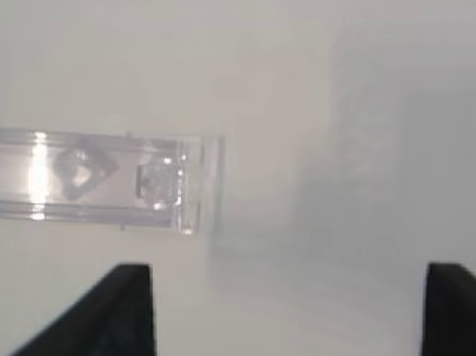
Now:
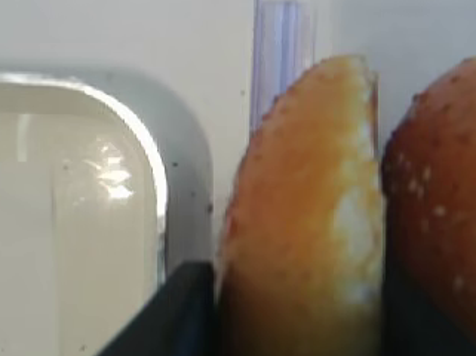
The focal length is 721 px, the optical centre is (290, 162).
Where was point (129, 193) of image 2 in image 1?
out of view
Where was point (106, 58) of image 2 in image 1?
out of view
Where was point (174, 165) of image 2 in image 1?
out of view
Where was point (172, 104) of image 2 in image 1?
out of view
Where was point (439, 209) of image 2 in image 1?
out of view
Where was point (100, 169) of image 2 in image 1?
out of view
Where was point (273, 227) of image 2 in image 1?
out of view
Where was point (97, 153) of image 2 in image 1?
out of view
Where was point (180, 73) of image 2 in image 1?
out of view
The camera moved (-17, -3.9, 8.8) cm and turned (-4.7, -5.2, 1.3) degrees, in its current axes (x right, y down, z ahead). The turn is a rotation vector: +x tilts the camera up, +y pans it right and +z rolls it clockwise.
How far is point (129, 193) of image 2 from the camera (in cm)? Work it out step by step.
Same point in image 1: out of view, so can't triangulate
Depth ~ 20.2 cm
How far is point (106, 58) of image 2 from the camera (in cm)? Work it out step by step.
Same point in image 1: out of view, so can't triangulate
Depth ~ 20.1 cm
